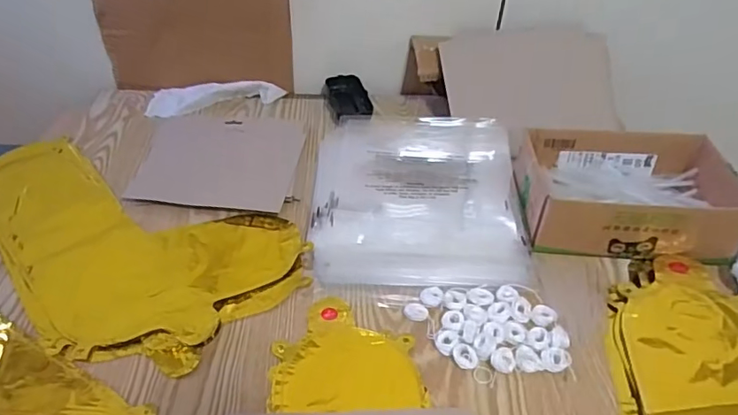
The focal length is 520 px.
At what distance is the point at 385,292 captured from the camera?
507 millimetres

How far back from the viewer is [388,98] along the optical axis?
802mm

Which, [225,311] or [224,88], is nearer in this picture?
[225,311]

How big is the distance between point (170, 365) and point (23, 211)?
0.308 metres

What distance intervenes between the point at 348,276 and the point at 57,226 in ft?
1.111

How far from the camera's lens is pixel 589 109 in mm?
715

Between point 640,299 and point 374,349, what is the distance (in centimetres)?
24.7

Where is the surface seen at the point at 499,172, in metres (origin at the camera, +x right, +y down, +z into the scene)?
(0.145, -0.041, 0.629)

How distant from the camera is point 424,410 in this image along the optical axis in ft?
1.355

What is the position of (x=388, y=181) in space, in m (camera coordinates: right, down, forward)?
(0.019, -0.030, 0.616)

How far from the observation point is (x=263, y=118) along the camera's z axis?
29.13 inches

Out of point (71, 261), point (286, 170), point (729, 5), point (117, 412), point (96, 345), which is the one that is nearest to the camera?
point (117, 412)

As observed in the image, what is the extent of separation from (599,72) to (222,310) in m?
0.573

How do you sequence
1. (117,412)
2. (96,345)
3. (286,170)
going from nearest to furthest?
(117,412) < (96,345) < (286,170)

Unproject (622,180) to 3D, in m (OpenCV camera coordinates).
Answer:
(0.266, -0.029, 0.607)

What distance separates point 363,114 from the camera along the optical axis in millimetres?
729

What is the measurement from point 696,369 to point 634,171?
9.15 inches

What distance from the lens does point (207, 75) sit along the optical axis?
794mm

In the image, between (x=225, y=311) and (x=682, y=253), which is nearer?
(x=225, y=311)

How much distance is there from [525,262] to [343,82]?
1.331ft

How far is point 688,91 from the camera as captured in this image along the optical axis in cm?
100.3

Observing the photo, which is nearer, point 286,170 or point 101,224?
point 101,224

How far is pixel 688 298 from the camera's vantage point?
508 mm
